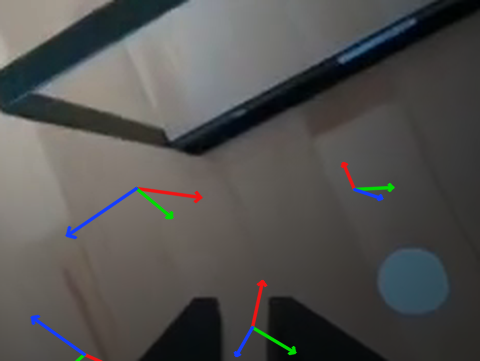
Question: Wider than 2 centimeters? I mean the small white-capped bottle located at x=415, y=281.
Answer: Yes

